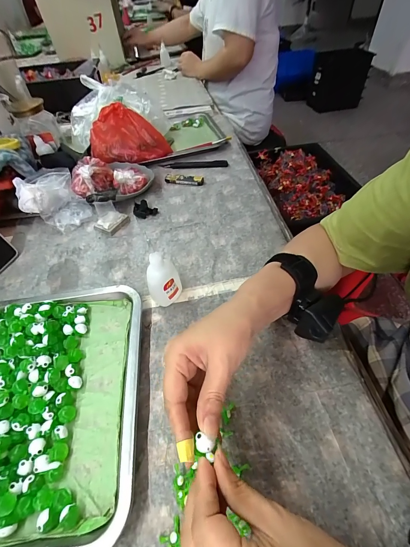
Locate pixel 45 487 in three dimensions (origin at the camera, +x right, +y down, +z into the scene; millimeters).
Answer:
(-142, 190, 240)

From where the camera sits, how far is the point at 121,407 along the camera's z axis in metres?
0.276

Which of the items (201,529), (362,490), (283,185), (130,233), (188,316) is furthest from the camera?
(283,185)

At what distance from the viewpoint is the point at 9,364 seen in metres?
0.297

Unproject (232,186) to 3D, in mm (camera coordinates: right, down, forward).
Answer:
(53, -168, 524)

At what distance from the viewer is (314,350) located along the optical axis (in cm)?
30.3

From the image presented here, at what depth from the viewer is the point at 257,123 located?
1052 millimetres

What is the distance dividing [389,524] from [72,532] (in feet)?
0.829

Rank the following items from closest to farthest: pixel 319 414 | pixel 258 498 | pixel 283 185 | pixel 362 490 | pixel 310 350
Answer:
pixel 258 498
pixel 362 490
pixel 319 414
pixel 310 350
pixel 283 185

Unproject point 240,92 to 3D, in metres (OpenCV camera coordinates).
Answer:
(0.128, -0.648, 0.967)

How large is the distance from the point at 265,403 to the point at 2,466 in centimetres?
25.2

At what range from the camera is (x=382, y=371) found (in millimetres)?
349

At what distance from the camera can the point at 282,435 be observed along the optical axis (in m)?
0.257

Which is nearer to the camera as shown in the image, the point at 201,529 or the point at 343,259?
the point at 201,529

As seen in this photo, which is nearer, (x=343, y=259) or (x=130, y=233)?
(x=343, y=259)

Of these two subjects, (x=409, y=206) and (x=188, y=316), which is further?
(x=188, y=316)

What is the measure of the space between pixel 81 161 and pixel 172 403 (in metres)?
0.495

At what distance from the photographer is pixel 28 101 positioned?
0.599 m

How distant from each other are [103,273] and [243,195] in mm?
284

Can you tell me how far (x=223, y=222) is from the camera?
18.20 inches

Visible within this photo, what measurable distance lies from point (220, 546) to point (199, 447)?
0.055 meters

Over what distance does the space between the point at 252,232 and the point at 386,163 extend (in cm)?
182.6

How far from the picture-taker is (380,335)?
1.312 feet
